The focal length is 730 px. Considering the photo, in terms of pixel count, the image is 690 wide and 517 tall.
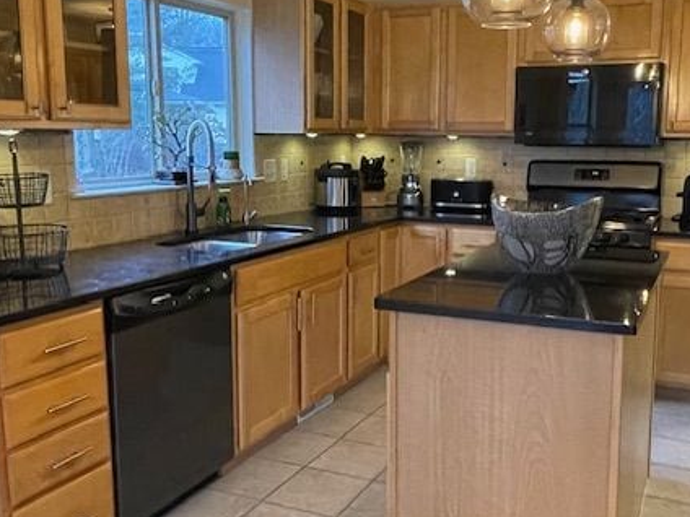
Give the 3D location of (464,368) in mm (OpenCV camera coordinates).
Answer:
(327, 299, 1968)

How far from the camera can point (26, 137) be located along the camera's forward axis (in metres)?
2.77

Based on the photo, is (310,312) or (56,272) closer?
(56,272)

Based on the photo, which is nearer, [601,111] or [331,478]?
[331,478]

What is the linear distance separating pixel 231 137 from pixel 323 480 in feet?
6.36

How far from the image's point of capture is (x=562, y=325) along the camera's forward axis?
1.79 m

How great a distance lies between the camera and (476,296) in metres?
2.04

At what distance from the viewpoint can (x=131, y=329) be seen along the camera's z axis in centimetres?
238

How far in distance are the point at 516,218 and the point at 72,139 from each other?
1.81 metres

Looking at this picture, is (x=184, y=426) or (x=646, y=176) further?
(x=646, y=176)

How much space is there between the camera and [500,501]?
6.47ft

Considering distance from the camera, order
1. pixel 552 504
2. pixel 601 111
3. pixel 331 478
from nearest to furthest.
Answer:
pixel 552 504, pixel 331 478, pixel 601 111

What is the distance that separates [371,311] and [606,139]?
63.1 inches

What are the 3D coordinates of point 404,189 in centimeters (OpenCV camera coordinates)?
(38, -44, 459)

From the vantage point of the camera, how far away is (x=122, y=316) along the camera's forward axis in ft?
7.67

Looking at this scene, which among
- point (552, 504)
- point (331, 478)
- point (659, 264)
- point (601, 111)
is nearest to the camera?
point (552, 504)

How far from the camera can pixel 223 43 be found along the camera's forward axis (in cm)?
388

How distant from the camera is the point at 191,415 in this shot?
2687 millimetres

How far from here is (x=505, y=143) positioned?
14.8 feet

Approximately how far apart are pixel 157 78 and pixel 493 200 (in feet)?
6.05

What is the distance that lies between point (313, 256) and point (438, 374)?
1458 mm

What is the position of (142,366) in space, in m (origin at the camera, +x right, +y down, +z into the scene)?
(-0.65, 0.35, 2.45)

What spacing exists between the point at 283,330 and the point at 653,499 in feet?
5.37
